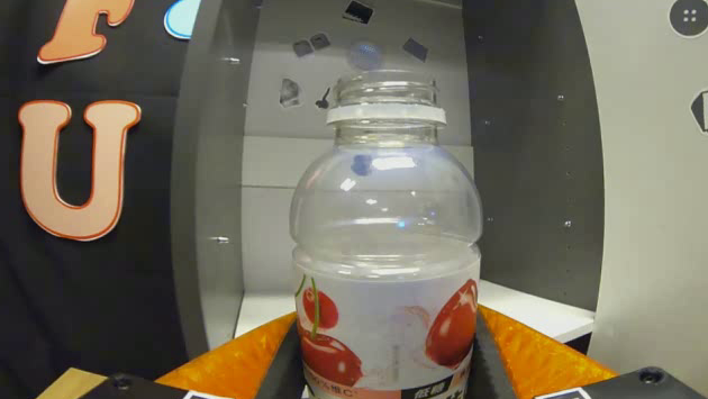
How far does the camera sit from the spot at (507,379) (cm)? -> 8.8 centimetres
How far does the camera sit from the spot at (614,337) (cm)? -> 27.0 centimetres
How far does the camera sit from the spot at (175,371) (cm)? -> 9.4 centimetres
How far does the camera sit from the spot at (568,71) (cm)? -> 33.8 centimetres
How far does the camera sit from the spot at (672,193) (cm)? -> 21.8 centimetres
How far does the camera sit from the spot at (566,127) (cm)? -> 35.3 centimetres
